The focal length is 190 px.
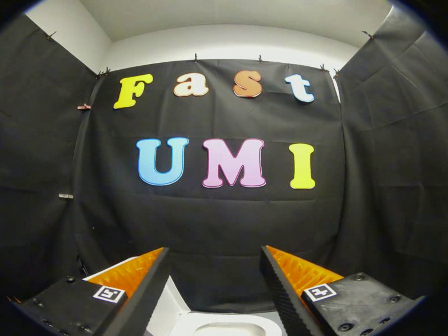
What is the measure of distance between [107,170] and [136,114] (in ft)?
1.554

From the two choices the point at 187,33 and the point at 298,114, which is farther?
the point at 187,33

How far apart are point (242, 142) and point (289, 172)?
13.56 inches

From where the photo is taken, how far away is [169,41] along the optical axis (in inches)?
59.15

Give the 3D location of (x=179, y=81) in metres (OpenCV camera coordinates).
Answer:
(-0.340, -0.773, 1.273)

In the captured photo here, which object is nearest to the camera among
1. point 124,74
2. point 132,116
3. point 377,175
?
point 377,175

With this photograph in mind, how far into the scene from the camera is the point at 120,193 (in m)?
0.958

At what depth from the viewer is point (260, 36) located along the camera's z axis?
148.4 cm

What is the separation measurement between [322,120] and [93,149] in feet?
5.276

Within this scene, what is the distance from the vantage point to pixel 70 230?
2.745 feet

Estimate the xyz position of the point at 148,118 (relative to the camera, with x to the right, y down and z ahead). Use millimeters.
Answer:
(-503, -385, 1140)

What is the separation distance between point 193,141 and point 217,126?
178 mm

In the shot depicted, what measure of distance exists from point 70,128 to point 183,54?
4.064 ft

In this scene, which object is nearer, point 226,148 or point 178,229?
point 178,229

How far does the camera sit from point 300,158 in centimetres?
106.9

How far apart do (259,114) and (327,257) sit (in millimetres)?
1169

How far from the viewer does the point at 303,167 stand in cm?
105.2

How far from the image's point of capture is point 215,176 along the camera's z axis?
3.331ft

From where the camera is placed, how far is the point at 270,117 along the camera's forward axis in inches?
45.77

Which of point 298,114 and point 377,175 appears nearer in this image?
point 377,175

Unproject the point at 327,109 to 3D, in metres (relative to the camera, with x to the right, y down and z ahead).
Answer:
(0.780, -0.502, 1.200)

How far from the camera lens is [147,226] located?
36.39 inches

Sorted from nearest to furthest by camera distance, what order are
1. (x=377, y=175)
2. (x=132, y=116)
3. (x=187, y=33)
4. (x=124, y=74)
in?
(x=377, y=175) < (x=132, y=116) < (x=124, y=74) < (x=187, y=33)
